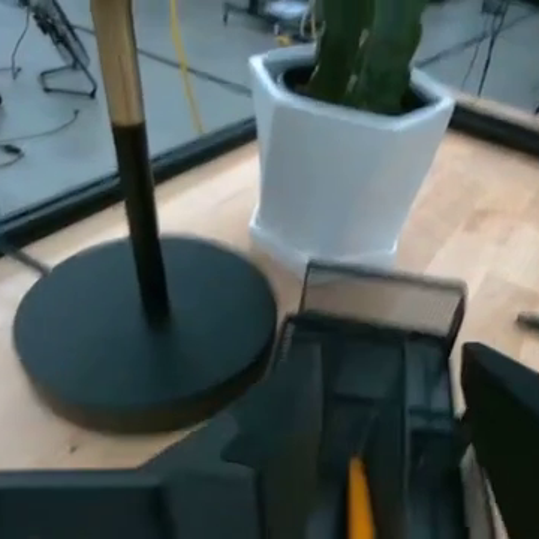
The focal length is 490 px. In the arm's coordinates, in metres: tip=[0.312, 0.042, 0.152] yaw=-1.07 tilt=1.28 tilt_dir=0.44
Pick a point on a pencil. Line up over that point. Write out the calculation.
Pencil: at (358, 502)
Spot straight below the gripper: below the image
Offset right in the image: about 0.019 m
Offset up in the image: about 0.030 m
Image right, in the arm's axes = (cos(yaw), sin(yaw)) = (cos(-1.07), sin(-1.07)) = (0.480, -0.877)
Image up, in the arm's axes = (-sin(yaw), cos(yaw)) = (0.877, 0.480)
Move = offset right * image right + offset up * image up = 0.019 * (0.480, -0.877) + 0.030 * (0.877, 0.480) = (0.035, -0.002) m
Target = tip + move = (0.312, 0.042) + (0.035, -0.002) = (0.347, 0.040) m
Distance to move = sqrt(0.035^2 + (-0.002)^2) = 0.035 m
Lined up before moving (within 0.02 m)? 0.035 >= 0.02, so no
